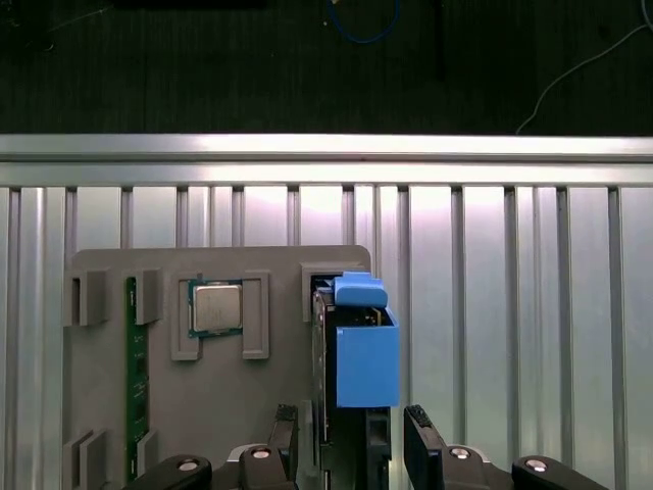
range to the processor chip at x=216, y=309 (inches): 11
how much farther pixel x=493, y=85 is than the green memory stick at x=131, y=379 (inches): 35
depth of pixel x=521, y=217 (inches): 12
farther object (pixel x=38, y=61 | the disk at x=356, y=357): pixel x=38, y=61
camera range to pixel x=359, y=116 (inches): 44
pixel x=386, y=175 depth (from camera) (inches): 12
pixel x=414, y=343 depth (inches): 11
